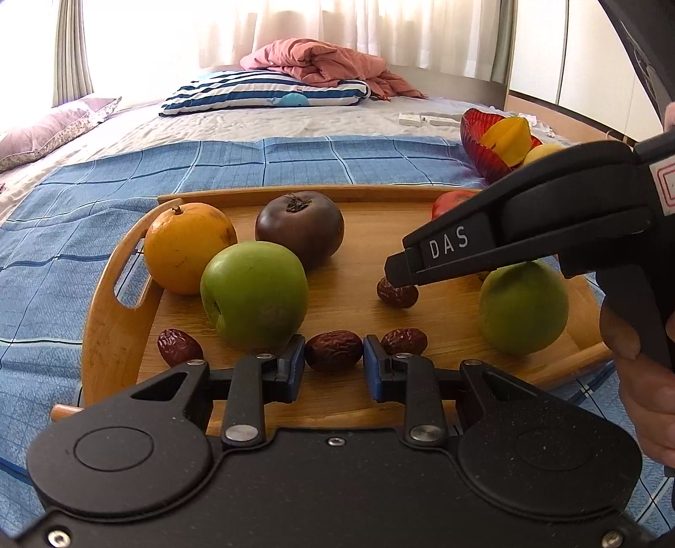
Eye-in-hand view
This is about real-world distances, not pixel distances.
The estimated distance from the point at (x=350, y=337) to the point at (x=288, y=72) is 40 inches.
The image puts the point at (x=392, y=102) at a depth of 42 inches.
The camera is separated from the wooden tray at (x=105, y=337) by 6 inches.
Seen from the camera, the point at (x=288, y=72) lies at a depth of 35 inches.
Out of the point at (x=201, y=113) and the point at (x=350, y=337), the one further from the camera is the point at (x=201, y=113).
